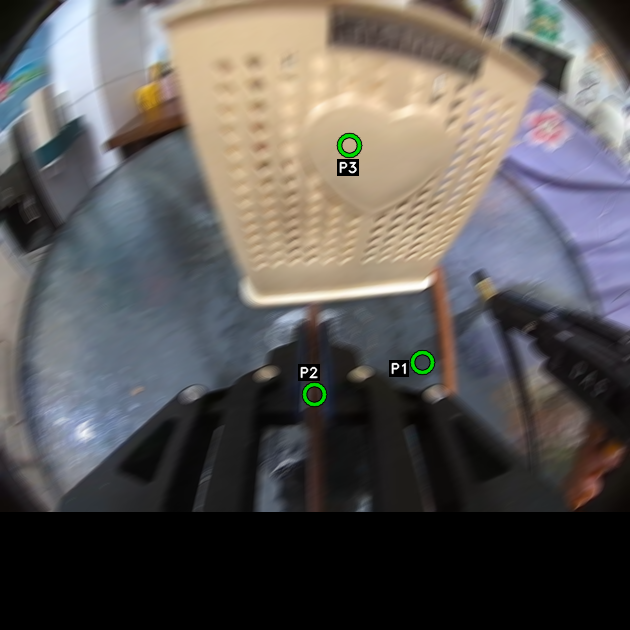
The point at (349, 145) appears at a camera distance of 7 cm.
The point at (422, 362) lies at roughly 13 cm from the camera.
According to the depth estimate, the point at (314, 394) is 11 cm from the camera.
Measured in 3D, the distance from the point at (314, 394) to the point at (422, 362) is 7 cm.
